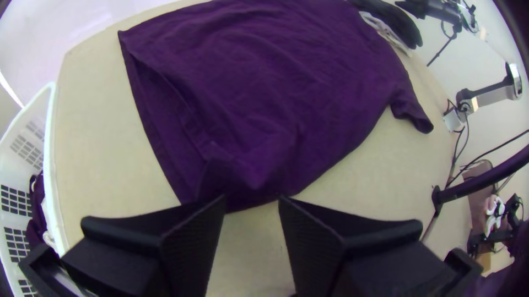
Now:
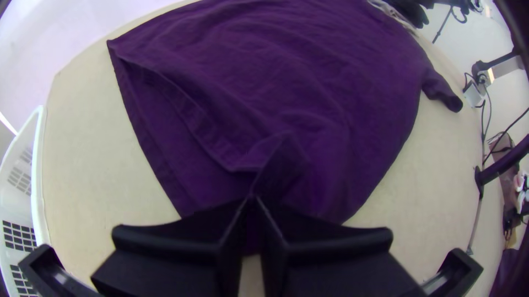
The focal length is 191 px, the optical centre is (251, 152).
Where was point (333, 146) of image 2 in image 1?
[281, 147]
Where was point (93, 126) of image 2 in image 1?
[105, 109]
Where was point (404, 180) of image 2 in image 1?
[342, 182]
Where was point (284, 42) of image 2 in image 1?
[266, 56]
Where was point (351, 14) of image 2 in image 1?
[341, 30]
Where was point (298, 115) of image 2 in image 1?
[260, 121]
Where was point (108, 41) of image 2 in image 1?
[120, 32]
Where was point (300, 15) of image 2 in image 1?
[290, 28]
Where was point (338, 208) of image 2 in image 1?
[276, 191]
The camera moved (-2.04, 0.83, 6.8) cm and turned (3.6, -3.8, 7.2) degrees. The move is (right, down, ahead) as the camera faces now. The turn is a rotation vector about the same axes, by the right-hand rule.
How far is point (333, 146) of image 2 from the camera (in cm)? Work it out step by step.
Match in image 1: (281, 147)
Lens distortion: too large to triangulate
Estimated depth: about 15.3 cm
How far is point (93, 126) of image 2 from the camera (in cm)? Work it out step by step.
Match in image 1: (105, 109)
Lens distortion: too large to triangulate
Estimated depth: about 17.1 cm
